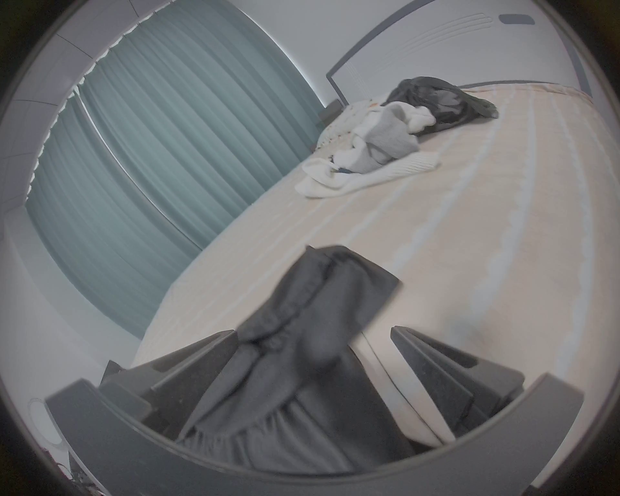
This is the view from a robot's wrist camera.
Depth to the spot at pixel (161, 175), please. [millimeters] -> Roughly 1022 millimeters.
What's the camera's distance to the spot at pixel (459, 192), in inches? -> It's roughly 5.7 inches from the lens.
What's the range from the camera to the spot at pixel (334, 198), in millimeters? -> Around 324 millimeters.
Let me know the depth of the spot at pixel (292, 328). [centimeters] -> Close to 14.3 centimeters.
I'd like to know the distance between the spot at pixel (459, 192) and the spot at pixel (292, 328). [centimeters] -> approx 22.9 centimeters
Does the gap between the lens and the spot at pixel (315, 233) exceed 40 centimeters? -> nope
